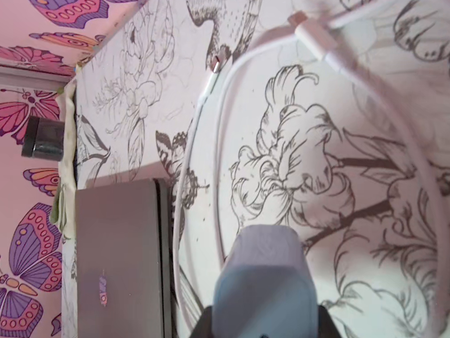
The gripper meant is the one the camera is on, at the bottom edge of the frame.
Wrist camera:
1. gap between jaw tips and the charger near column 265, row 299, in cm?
About 2.1 centimetres
